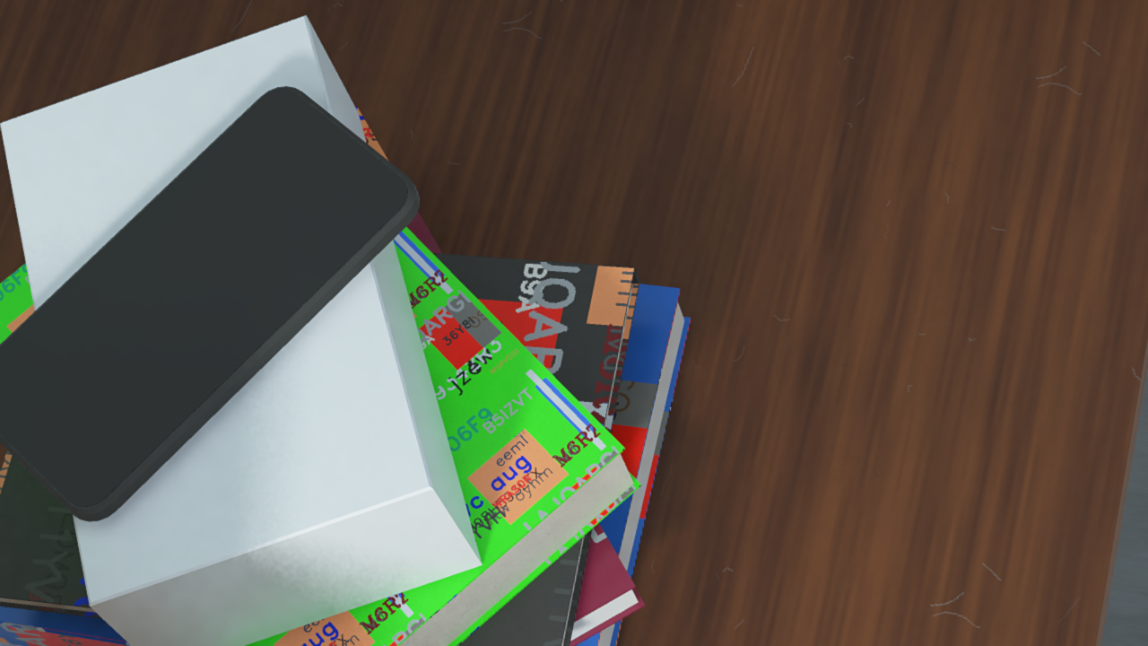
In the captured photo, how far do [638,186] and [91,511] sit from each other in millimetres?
280

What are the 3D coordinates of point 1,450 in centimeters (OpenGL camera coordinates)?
(-21.7, -4.8, -94.3)

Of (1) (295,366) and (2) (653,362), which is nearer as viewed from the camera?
(1) (295,366)

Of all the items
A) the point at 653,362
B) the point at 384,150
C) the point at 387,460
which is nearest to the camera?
the point at 387,460

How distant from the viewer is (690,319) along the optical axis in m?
0.905

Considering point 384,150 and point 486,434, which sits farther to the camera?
point 384,150

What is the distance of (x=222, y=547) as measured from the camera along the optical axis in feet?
2.416

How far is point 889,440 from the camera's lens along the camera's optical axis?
871 millimetres

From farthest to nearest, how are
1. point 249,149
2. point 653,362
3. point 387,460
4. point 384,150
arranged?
point 384,150 → point 653,362 → point 249,149 → point 387,460

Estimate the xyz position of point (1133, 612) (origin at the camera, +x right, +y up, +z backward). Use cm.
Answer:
(34.8, -18.0, -155.0)

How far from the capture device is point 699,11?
96.9cm

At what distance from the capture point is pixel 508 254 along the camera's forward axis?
3.075 feet

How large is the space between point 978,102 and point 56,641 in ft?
1.275

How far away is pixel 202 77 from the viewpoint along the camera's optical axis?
816 millimetres

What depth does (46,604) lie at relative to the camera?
0.855 m

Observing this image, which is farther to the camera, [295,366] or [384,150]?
[384,150]

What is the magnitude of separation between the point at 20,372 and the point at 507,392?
15.6 cm

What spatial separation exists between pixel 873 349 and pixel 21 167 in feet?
0.994

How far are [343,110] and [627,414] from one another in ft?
0.476

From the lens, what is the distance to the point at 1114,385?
0.864 metres

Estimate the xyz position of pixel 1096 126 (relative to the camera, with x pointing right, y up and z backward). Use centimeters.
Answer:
(19.1, 7.2, -91.1)

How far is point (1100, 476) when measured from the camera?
0.850 meters

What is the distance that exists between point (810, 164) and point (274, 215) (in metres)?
0.238
